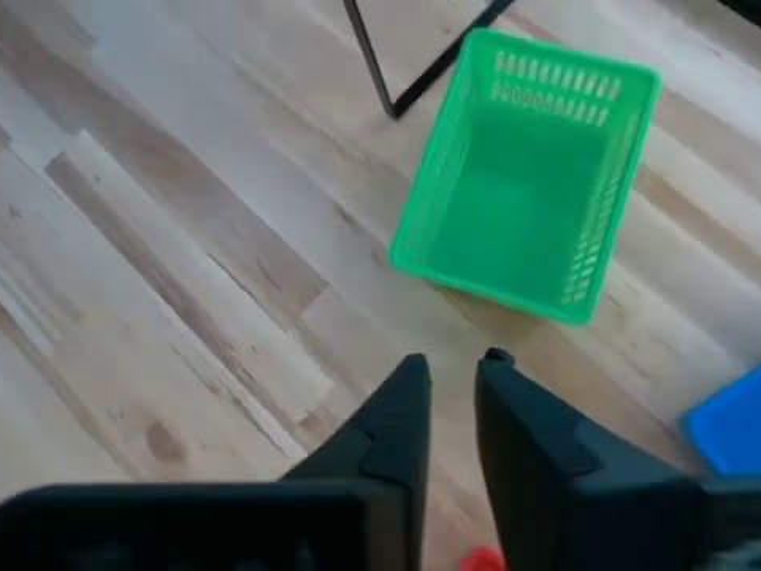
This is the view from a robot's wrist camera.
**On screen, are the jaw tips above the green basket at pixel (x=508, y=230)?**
No.

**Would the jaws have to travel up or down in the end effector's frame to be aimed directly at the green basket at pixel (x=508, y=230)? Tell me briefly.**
Move the gripper down.

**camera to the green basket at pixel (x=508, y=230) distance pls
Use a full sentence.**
The estimated depth of the green basket from the camera is 338 mm.

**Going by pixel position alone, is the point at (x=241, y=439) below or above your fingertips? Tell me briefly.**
The point at (x=241, y=439) appears below the fingertips in the photo.

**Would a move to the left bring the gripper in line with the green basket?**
no

